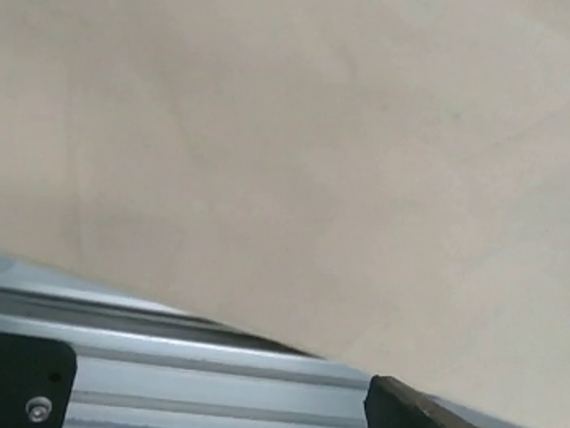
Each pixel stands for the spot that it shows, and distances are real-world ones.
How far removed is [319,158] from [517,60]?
0.347 feet

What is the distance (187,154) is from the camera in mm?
288

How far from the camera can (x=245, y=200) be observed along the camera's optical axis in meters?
0.306

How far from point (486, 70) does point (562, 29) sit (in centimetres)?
4.1

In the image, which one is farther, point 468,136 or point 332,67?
point 468,136

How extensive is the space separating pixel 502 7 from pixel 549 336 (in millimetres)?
210

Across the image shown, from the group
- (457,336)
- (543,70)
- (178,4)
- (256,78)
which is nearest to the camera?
(178,4)

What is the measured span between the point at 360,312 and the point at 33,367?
0.178m

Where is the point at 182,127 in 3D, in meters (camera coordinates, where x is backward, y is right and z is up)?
(-0.282, -0.046, 0.038)

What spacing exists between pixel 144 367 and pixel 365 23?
199 mm

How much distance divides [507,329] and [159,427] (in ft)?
0.718

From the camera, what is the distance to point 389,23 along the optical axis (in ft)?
0.968

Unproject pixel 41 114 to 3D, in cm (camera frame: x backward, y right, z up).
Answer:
(-26.0, -10.2, 4.2)

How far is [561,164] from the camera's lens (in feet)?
1.171

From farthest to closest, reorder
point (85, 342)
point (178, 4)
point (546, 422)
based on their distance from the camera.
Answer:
point (546, 422) → point (85, 342) → point (178, 4)

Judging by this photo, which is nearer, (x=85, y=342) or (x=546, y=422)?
(x=85, y=342)

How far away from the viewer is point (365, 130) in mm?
312

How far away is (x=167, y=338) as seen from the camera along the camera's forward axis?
12.64 inches

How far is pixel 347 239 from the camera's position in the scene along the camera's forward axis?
0.333 meters

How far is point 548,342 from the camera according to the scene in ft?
1.352

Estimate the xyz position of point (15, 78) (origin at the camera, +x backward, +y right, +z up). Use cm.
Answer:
(-25.2, -10.9, 5.5)

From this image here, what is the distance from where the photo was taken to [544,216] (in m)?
0.369
